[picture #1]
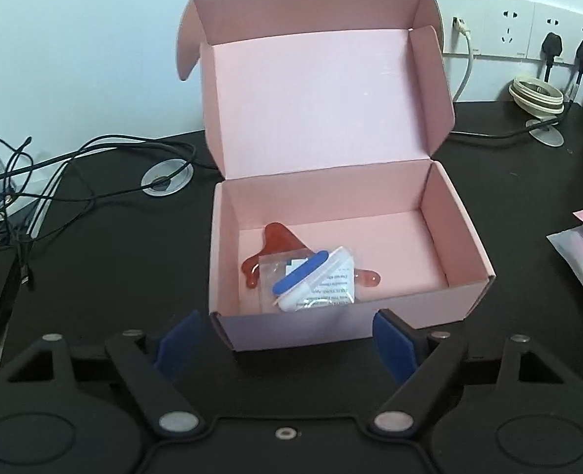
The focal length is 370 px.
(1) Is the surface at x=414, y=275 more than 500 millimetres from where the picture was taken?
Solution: No
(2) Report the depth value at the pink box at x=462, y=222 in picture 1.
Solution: 239 millimetres
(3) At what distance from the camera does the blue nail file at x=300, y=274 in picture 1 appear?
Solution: 259 millimetres
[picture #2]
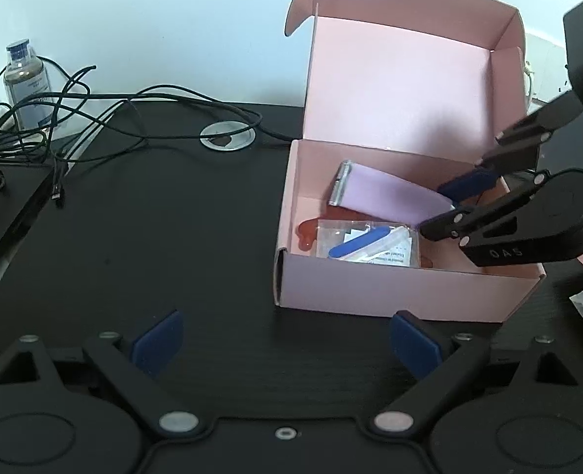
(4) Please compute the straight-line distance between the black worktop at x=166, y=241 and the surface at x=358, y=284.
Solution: 151 millimetres
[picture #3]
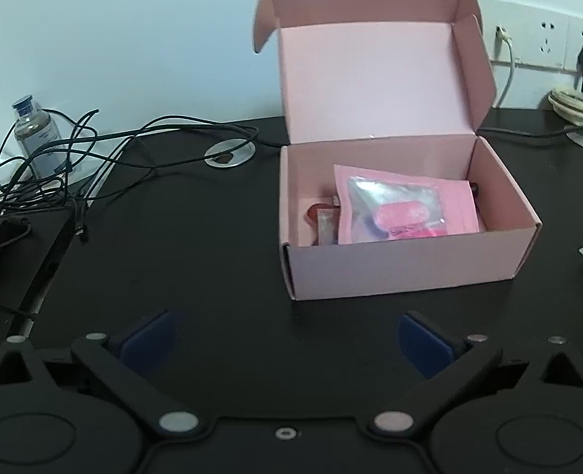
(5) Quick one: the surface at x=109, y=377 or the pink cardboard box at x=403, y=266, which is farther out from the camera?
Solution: The pink cardboard box at x=403, y=266
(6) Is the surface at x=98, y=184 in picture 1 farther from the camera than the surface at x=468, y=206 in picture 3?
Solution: Yes
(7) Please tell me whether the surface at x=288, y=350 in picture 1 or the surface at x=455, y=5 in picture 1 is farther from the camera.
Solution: The surface at x=455, y=5 in picture 1
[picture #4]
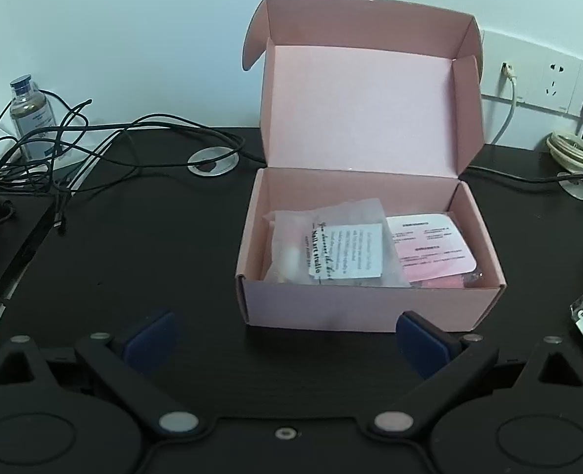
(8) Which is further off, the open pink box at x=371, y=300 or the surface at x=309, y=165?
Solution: The surface at x=309, y=165
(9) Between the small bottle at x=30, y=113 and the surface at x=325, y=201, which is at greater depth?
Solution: The small bottle at x=30, y=113
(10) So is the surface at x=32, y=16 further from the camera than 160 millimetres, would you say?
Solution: Yes
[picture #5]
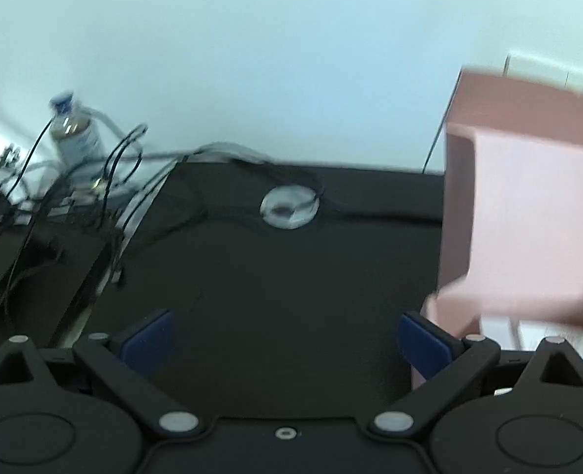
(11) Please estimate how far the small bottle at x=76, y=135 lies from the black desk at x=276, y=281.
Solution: 353 millimetres
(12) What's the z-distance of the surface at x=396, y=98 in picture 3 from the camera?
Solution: 288 millimetres
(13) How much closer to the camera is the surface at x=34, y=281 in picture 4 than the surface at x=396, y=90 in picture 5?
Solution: 103 millimetres
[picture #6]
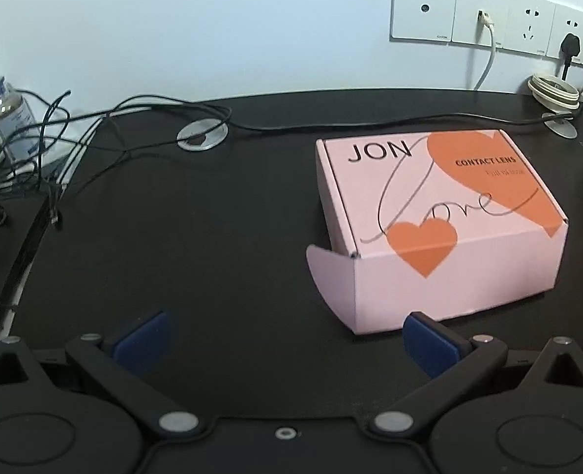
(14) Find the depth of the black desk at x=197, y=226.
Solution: 309 millimetres
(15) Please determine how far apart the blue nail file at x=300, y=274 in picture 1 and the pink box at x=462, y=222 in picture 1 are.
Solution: 122 millimetres
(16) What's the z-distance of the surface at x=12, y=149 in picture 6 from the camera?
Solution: 427 millimetres
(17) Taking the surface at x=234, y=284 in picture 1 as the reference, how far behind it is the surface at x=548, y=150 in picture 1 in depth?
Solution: 104 millimetres
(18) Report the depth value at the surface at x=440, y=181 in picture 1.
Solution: 266 millimetres
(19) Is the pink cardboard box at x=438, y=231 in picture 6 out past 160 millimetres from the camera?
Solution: Yes
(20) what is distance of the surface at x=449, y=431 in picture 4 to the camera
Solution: 54 millimetres
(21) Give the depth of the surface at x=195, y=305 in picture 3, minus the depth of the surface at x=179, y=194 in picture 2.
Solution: -49 millimetres
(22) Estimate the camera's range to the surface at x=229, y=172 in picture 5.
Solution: 435 millimetres
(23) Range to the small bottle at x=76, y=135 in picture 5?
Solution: 432 millimetres
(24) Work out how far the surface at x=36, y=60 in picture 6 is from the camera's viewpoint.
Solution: 391 millimetres
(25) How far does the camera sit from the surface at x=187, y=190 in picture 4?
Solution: 376 millimetres
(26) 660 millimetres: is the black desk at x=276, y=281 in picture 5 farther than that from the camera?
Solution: No
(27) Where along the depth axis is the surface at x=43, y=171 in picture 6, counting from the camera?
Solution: 416 millimetres
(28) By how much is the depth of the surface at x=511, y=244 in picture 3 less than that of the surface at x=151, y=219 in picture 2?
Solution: 73 millimetres
